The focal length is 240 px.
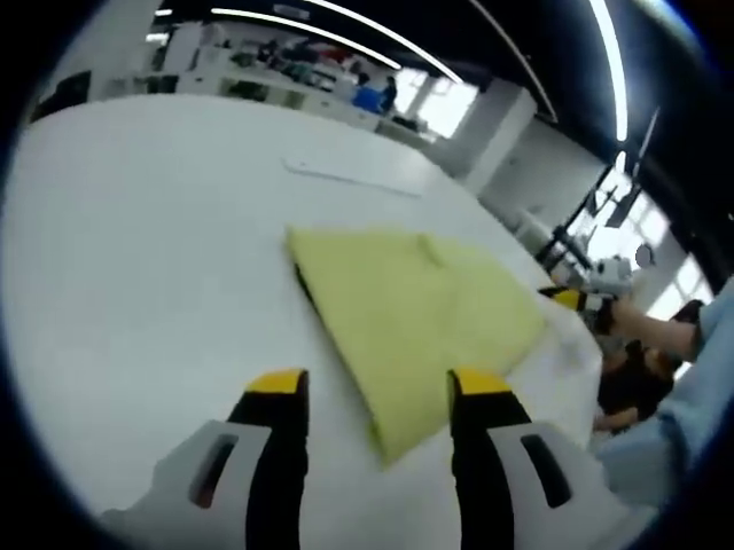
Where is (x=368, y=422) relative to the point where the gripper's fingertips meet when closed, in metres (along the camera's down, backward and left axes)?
(0.048, -0.010, 0.002)

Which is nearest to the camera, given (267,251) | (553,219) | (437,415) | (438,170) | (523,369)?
(437,415)

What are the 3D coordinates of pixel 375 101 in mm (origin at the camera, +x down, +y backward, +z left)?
(-1770, -2141, 10)

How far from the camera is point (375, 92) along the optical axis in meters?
2.096

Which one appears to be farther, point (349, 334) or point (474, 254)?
point (474, 254)

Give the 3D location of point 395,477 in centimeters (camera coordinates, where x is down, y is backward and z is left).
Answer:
(12.8, -10.9, -1.1)

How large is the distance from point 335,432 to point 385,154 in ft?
2.455

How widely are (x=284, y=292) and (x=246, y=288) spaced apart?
0.103ft

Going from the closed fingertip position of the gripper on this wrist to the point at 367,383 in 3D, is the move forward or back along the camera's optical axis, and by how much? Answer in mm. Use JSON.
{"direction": "forward", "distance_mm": 29}

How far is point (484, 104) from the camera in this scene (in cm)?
351.0

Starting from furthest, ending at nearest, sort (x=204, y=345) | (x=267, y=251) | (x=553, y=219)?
(x=553, y=219)
(x=267, y=251)
(x=204, y=345)

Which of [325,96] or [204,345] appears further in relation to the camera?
[325,96]

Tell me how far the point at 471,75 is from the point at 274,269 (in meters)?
5.785

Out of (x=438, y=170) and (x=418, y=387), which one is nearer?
(x=418, y=387)

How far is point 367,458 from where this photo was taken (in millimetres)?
114

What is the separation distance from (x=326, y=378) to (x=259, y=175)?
27.6cm

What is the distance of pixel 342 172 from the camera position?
0.415m

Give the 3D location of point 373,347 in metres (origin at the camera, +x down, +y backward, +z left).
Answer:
(0.060, -0.178, 0.002)

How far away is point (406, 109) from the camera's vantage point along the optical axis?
16.261 feet

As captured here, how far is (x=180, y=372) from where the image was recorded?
0.098 m

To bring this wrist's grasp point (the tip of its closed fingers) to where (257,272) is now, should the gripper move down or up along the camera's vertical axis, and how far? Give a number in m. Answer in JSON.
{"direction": "up", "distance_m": 0.048}

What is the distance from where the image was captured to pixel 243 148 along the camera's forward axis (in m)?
0.331

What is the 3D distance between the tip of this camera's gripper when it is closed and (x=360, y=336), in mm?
57

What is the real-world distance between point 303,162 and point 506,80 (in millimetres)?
4938

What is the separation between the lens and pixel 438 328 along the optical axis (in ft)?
0.748

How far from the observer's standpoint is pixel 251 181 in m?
0.270

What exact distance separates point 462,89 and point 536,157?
212.8 centimetres
